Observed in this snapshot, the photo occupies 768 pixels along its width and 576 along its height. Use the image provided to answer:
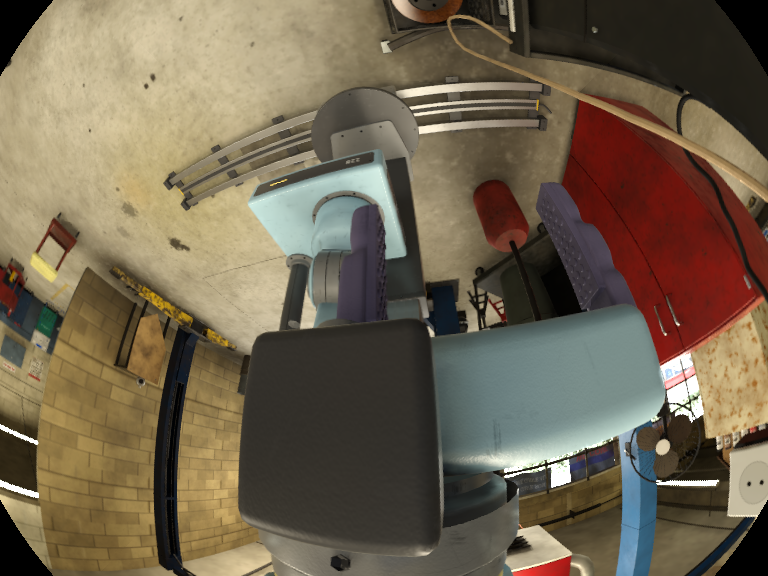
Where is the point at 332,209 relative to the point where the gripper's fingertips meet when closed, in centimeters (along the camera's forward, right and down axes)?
(39.4, -10.3, -12.6)

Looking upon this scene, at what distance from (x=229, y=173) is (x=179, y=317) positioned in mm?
2335

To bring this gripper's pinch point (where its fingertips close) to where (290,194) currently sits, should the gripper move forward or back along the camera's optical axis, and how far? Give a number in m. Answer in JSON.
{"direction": "forward", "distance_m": 0.404}

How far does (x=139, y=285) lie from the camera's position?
2.064 metres

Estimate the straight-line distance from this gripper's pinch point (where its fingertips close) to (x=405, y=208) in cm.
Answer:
74.0

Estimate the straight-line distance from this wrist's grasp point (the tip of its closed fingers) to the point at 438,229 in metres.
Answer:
1.690

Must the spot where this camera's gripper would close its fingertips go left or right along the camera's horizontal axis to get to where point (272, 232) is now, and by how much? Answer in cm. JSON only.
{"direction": "left", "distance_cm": 27.9}

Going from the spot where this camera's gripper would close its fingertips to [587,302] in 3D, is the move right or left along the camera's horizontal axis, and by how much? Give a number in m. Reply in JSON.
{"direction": "right", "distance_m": 0.072}

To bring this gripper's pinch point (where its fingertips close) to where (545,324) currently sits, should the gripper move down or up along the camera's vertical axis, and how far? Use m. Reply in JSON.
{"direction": "down", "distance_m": 0.041}

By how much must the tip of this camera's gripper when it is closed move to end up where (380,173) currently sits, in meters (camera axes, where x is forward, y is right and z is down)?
(0.372, -0.006, -0.193)

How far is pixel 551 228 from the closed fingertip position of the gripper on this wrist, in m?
0.075

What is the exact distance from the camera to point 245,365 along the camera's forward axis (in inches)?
155.95

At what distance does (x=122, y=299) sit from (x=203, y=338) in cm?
139.7

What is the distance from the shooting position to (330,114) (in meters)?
0.835

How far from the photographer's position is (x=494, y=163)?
1.267 metres

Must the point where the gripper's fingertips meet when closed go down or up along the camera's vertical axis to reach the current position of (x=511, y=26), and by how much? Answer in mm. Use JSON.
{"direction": "up", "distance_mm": 361}

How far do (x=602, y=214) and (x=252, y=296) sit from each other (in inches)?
112.09

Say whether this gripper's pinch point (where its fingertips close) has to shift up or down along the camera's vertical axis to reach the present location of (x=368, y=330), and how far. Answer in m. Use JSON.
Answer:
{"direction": "down", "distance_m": 0.038}

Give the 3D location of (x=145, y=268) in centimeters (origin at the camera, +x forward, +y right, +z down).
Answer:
(194.2, -246.7, -20.2)

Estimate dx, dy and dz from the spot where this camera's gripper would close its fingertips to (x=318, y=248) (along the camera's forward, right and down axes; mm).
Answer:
(408, -133, -48)
